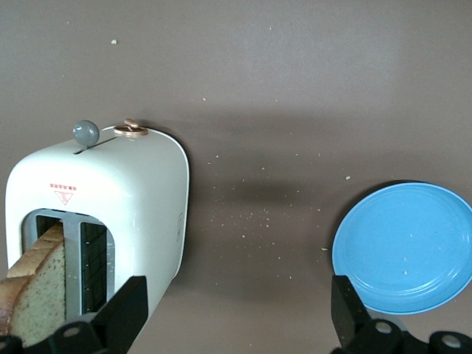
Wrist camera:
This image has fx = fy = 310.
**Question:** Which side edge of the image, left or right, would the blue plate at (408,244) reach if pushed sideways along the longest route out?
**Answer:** left

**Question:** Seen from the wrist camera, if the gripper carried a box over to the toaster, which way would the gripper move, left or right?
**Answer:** left

